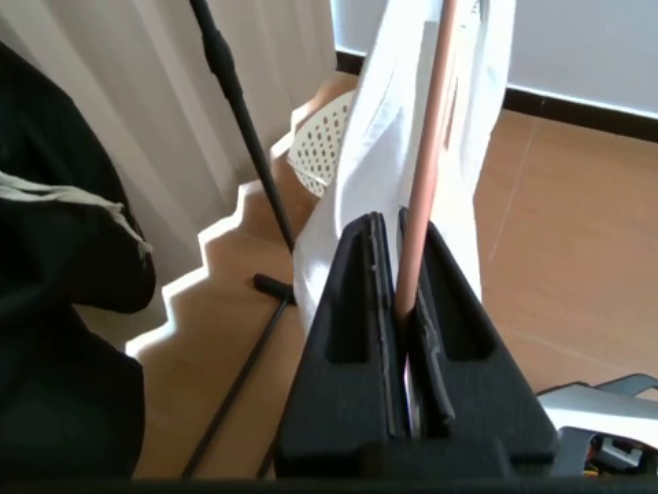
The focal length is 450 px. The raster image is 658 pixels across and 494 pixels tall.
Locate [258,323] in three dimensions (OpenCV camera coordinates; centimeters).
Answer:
(-19.3, 20.5, 122.4)

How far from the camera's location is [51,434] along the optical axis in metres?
0.36

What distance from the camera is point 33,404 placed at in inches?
13.99

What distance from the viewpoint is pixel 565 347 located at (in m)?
1.07

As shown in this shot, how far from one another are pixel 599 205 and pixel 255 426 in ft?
3.67

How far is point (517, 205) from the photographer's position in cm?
131.6

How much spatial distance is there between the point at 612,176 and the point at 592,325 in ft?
1.64

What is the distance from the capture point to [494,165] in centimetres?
141.4

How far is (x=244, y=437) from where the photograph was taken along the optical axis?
3.541 feet

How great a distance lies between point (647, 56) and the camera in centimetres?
113.9

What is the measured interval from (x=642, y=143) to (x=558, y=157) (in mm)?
256

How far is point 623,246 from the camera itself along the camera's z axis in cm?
117.3

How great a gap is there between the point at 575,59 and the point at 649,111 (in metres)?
0.27

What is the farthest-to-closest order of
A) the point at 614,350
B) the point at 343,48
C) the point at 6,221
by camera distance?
the point at 343,48 → the point at 614,350 → the point at 6,221

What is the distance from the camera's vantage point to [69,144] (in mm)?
485

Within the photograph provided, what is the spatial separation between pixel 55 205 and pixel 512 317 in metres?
1.05

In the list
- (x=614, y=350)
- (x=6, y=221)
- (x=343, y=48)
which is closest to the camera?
(x=6, y=221)

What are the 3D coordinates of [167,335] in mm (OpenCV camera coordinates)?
(-440, 241, 1243)

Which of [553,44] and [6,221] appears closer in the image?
[6,221]

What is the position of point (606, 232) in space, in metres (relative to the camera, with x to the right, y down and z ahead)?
(0.771, -0.040, 1.206)

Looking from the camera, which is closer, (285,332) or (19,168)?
(19,168)

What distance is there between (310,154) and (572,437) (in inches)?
34.50

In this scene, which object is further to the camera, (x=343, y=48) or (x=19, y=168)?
(x=343, y=48)
